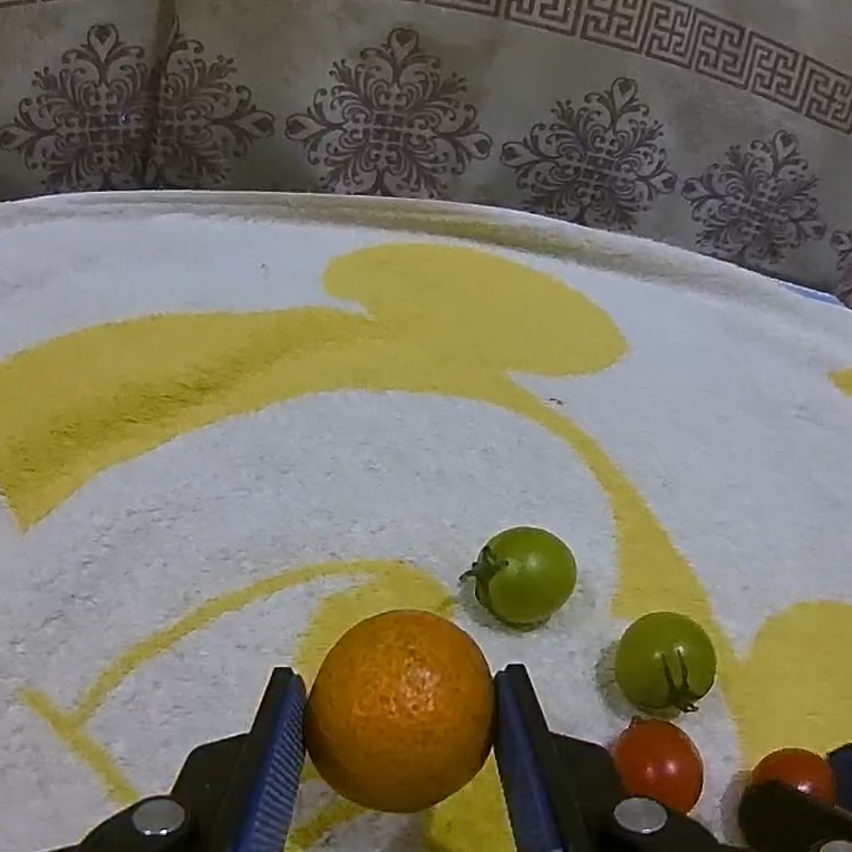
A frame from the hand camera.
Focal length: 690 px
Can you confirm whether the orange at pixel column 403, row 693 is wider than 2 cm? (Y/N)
Y
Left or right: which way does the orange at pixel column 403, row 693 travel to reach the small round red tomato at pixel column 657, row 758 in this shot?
right
